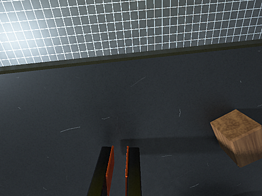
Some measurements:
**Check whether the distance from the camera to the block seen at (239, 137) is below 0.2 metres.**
yep

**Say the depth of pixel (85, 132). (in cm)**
That's 12.5 centimetres.

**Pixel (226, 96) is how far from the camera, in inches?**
Close to 4.9 inches.

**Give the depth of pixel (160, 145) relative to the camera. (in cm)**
I'd say 14.1 centimetres.

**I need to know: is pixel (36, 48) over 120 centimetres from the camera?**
nope

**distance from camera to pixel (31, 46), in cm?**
That's 65.1 centimetres.

